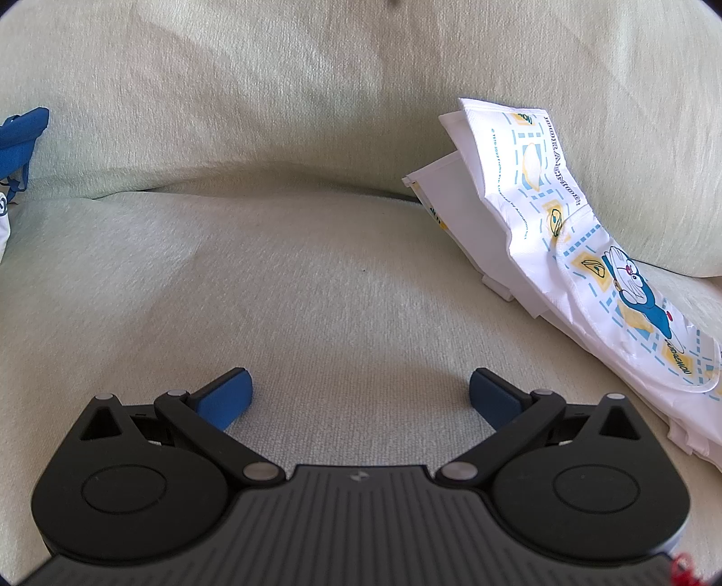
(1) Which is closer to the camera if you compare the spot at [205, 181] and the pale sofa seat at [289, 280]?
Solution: The pale sofa seat at [289, 280]
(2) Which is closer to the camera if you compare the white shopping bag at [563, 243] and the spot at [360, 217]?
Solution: The white shopping bag at [563, 243]
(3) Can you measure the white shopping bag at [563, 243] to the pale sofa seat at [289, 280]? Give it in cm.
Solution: Approximately 21.3 cm
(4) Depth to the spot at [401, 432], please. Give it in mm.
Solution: Approximately 114 mm
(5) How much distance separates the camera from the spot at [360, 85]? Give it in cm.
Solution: Approximately 20.5 cm
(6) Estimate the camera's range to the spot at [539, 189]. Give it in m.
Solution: Approximately 0.181 m
